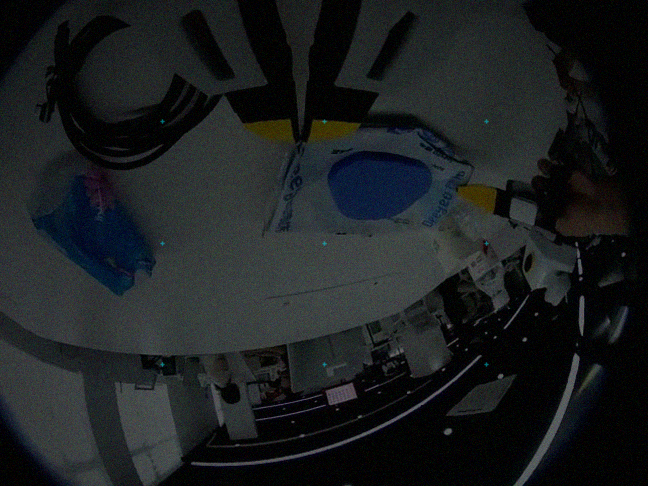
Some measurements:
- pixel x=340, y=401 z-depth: 249 centimeters
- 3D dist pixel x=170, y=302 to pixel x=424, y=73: 44 centimeters
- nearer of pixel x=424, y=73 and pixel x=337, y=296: Pixel x=424, y=73
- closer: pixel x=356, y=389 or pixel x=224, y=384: Pixel x=224, y=384
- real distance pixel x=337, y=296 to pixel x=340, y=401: 310 centimeters
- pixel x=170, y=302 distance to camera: 30 centimeters
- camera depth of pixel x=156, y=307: 30 centimeters
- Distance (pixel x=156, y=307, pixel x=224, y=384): 211 centimeters
